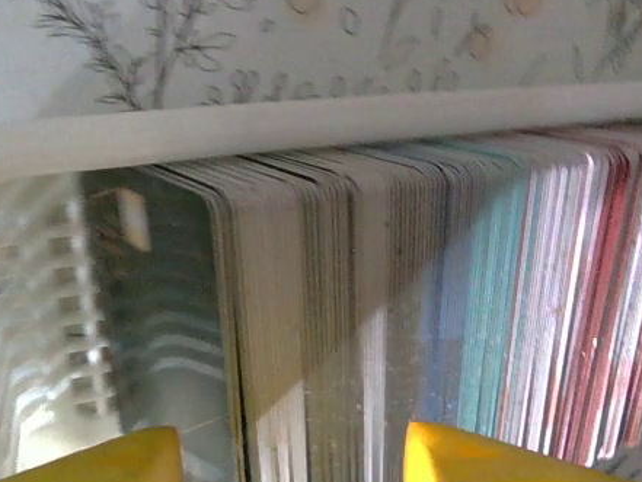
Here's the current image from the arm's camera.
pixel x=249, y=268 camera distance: 8 centimeters
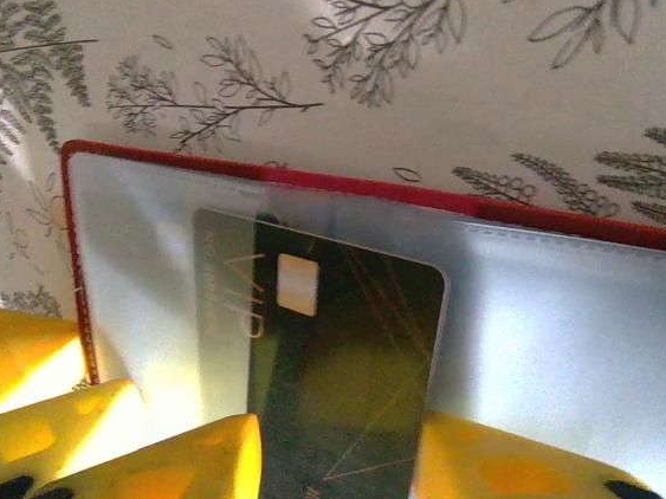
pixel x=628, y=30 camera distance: 7 centimeters
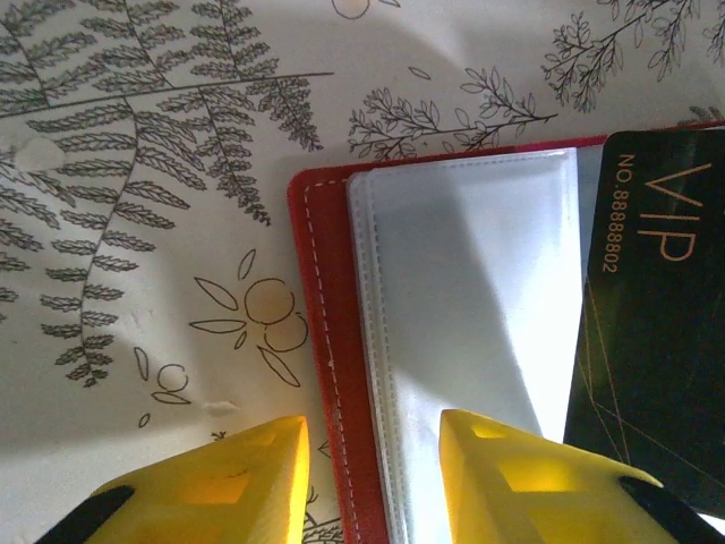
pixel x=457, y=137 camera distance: 11 centimeters
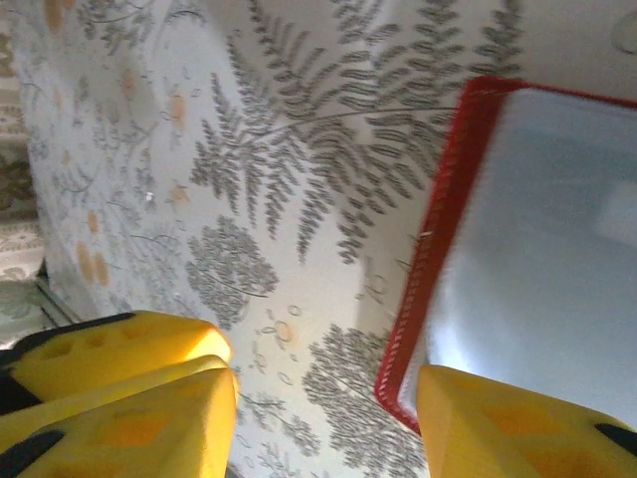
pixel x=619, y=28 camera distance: 8 centimeters
